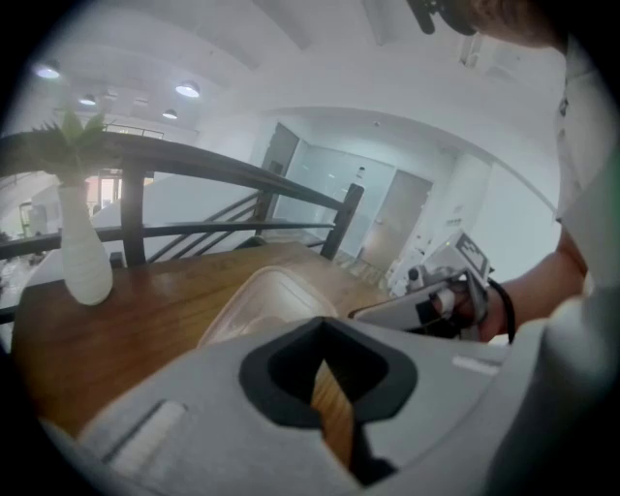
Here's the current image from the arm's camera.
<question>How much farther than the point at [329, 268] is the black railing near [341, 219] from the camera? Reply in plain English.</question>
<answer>by 0.96 meters</answer>
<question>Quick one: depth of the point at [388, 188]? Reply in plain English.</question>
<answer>Roughly 3.22 meters from the viewpoint.</answer>
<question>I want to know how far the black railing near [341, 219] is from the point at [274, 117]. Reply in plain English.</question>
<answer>It's about 3.05 meters.</answer>
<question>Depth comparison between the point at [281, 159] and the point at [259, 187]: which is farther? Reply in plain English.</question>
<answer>The point at [281, 159], it's more distant.</answer>
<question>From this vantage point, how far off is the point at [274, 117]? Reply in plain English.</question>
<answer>2.63 meters or so.</answer>
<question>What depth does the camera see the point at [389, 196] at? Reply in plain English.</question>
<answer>The depth is 3.25 meters.</answer>
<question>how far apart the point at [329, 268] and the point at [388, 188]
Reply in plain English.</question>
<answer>Around 3.40 meters, point to point.</answer>
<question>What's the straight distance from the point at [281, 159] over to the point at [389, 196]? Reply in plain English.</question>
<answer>About 2.92 meters.</answer>
